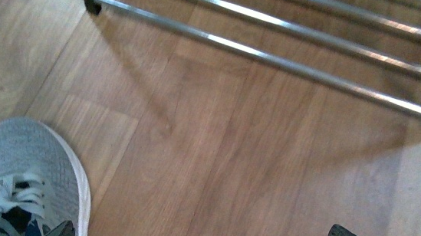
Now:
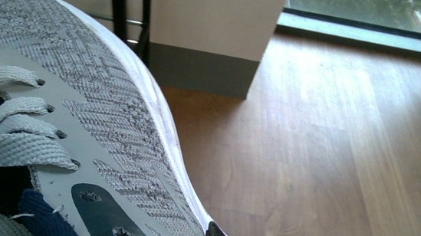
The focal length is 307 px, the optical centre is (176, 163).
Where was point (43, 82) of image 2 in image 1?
moved
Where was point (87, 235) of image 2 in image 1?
moved
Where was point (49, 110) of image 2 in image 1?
moved
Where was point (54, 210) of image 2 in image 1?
moved
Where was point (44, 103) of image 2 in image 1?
moved
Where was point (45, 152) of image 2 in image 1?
moved
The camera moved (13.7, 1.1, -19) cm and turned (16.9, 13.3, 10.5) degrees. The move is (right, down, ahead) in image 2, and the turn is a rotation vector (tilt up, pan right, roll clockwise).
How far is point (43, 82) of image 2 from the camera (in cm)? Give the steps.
In image 1: it moved, so can't triangulate
Estimated depth ~ 10.7 cm
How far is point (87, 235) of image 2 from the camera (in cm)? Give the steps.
In image 1: it moved, so can't triangulate
Estimated depth ~ 6.4 cm
